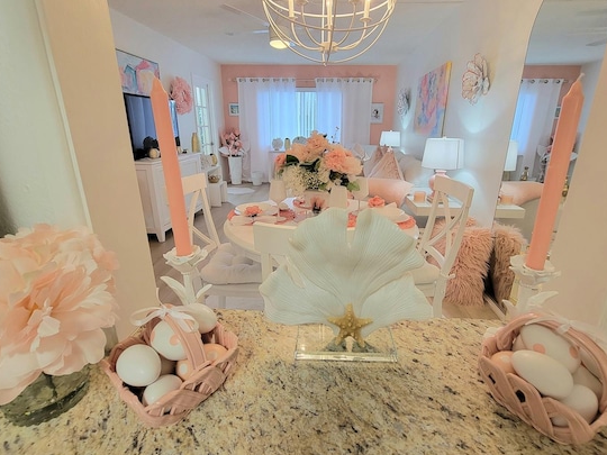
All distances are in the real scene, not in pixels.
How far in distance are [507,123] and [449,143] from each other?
1.77ft

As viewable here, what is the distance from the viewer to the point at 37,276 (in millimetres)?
346

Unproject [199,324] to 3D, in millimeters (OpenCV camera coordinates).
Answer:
(-161, 149, 473)

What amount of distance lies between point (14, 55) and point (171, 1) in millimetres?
3024

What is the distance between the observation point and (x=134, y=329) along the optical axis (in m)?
0.59

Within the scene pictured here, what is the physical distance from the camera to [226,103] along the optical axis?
19.2ft

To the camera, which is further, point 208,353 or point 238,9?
point 238,9

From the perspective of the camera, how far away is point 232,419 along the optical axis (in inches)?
16.4

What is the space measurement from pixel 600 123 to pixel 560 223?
0.18 meters

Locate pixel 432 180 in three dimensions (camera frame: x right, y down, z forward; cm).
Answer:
(117, -43, 258)

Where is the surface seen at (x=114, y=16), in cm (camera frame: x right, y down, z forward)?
(-181, -203, 281)

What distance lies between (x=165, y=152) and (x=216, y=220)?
3528mm

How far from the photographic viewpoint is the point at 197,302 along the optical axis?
20.2 inches

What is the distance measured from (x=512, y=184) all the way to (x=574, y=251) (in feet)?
4.96

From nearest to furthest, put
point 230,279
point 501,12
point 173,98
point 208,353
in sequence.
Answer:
point 208,353 → point 230,279 → point 501,12 → point 173,98

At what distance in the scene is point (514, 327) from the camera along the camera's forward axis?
0.42 m

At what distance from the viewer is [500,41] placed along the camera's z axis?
72.3 inches

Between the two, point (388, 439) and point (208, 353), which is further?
point (208, 353)

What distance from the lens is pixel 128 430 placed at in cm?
41

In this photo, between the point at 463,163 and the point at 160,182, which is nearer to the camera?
the point at 463,163

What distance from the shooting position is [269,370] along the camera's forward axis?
0.49 metres

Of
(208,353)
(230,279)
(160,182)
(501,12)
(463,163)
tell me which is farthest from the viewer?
(160,182)

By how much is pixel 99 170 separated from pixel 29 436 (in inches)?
14.7
